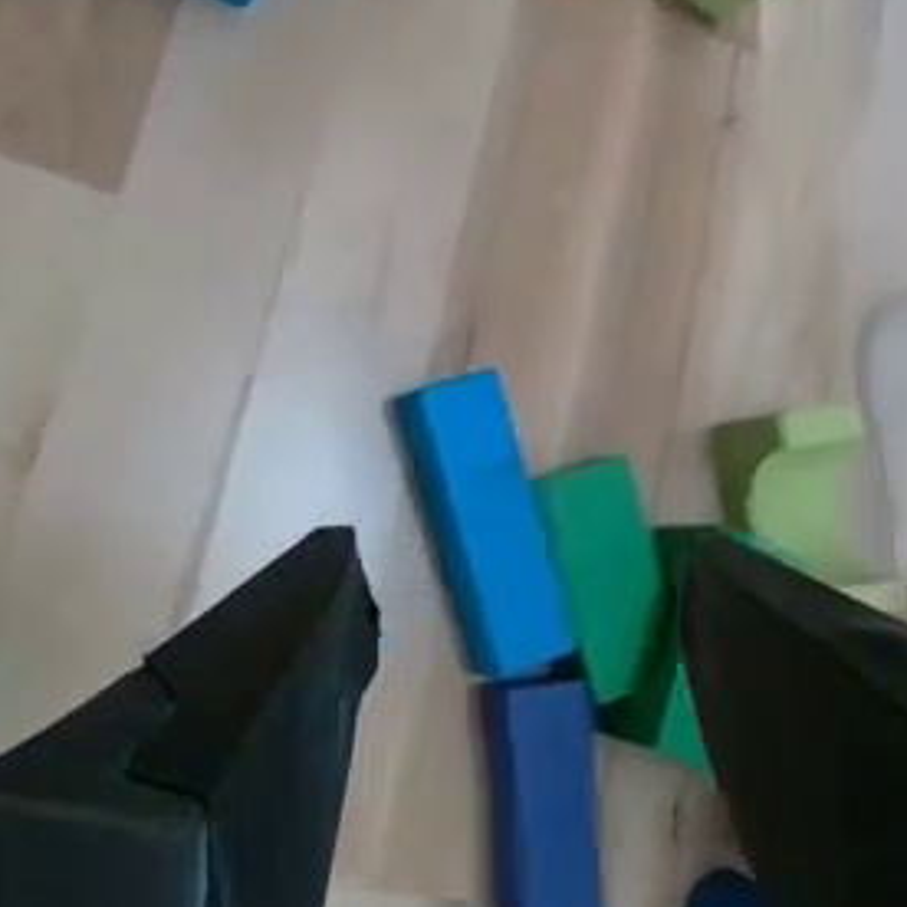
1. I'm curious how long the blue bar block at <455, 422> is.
Approximately 7.7 centimetres.
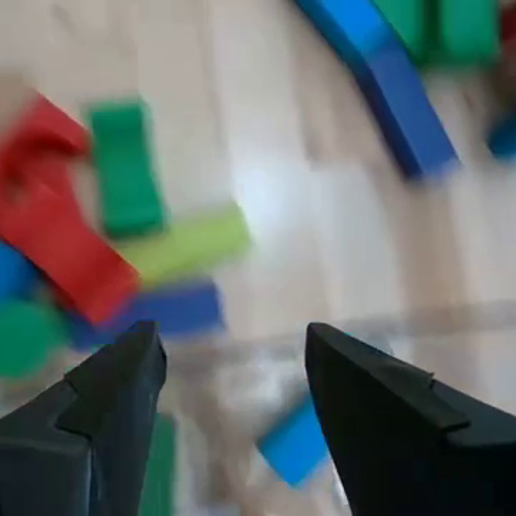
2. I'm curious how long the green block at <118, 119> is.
Approximately 6.3 centimetres.
